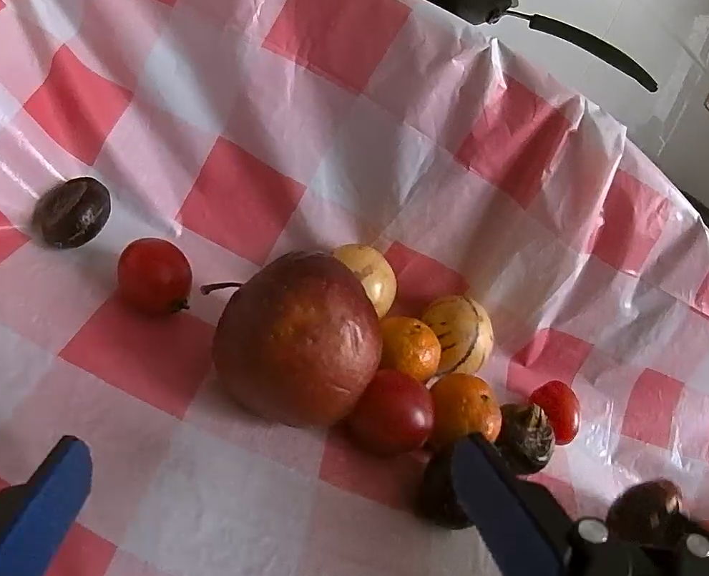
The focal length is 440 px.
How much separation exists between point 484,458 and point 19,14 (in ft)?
0.996

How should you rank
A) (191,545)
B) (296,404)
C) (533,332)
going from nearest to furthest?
(191,545)
(296,404)
(533,332)

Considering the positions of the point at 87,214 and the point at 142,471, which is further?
the point at 87,214

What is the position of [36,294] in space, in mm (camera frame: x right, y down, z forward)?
(-137, 1, 156)

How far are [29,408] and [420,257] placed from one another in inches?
8.22

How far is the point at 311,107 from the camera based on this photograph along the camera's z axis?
213 millimetres

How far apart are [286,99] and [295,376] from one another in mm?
145

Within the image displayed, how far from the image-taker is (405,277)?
258 mm

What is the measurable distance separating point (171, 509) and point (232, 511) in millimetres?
22

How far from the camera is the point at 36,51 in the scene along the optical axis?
17.4 cm

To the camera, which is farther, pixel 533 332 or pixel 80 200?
pixel 533 332

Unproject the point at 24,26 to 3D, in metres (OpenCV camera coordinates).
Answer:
(-0.177, -0.158, 0.166)

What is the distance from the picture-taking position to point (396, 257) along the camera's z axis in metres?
0.253

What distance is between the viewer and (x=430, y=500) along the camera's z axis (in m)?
0.167

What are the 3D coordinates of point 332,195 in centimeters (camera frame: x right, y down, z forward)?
(-1.1, -5.0, 23.7)

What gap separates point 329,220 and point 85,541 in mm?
195

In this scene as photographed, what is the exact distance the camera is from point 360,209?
24.0cm

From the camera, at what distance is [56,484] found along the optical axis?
0.074m

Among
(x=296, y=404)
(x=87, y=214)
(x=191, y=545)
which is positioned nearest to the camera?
(x=191, y=545)

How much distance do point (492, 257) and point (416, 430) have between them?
11.6cm

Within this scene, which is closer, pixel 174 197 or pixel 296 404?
pixel 296 404

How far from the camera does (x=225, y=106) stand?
0.700ft

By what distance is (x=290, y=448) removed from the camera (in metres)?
0.166
